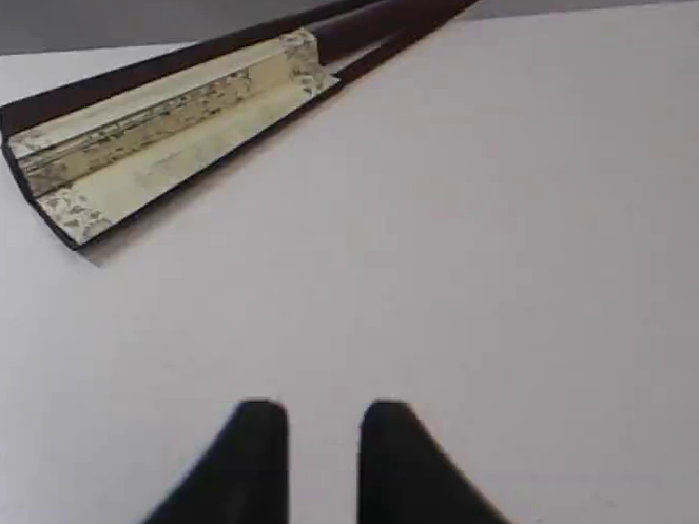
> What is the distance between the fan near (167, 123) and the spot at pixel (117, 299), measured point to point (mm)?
About 121mm
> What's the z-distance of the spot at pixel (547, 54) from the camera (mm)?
About 600mm
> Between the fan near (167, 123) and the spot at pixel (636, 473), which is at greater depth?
The fan near (167, 123)
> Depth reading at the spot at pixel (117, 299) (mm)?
About 496mm
